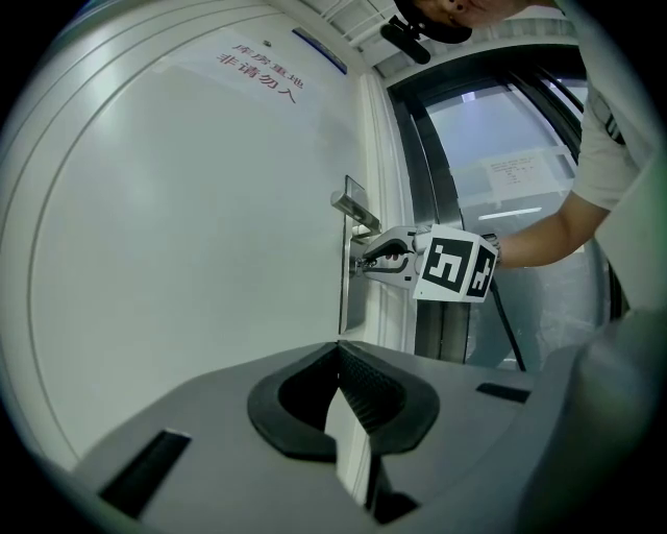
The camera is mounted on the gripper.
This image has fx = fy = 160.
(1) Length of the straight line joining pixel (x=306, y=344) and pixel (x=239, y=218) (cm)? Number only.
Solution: 19.6
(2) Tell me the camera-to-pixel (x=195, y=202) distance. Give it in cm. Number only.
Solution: 12.8
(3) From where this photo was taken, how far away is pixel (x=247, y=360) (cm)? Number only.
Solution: 15.7
